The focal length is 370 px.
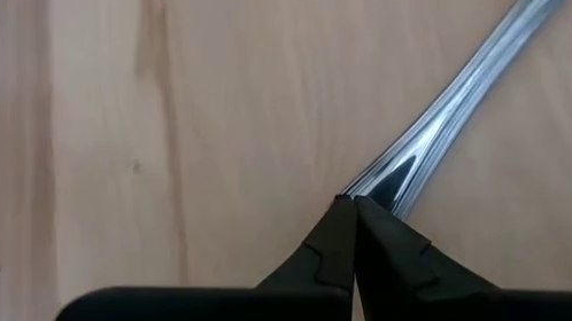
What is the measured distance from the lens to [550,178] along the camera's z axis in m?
0.11

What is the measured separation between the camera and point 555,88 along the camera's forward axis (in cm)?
11.5

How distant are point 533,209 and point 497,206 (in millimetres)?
11

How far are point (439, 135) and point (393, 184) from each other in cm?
2.2

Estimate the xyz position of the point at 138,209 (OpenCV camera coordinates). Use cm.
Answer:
(-5.1, 1.7, 13.5)

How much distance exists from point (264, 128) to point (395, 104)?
0.149 ft

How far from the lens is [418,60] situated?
12.3cm

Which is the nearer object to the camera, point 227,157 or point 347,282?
point 347,282

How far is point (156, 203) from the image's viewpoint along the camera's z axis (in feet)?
0.44

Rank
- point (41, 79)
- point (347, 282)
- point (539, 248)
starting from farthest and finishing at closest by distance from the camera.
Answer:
point (41, 79)
point (539, 248)
point (347, 282)

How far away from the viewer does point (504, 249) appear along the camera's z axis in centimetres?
11.1

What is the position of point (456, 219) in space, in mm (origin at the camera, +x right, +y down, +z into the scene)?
(55, 19, 115)

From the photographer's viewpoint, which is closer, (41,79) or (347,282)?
(347,282)

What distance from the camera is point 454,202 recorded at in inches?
4.56

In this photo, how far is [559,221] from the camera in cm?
11.0

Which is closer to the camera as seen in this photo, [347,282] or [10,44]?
[347,282]

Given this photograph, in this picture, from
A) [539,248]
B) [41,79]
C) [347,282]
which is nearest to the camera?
[347,282]

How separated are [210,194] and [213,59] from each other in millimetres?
49

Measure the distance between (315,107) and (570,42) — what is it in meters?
0.09

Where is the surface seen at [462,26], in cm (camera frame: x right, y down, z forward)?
(6.1, -4.6, 12.1)

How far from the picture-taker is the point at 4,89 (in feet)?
0.49

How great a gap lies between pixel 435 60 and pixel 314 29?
4.4 centimetres

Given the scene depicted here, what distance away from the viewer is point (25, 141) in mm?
146
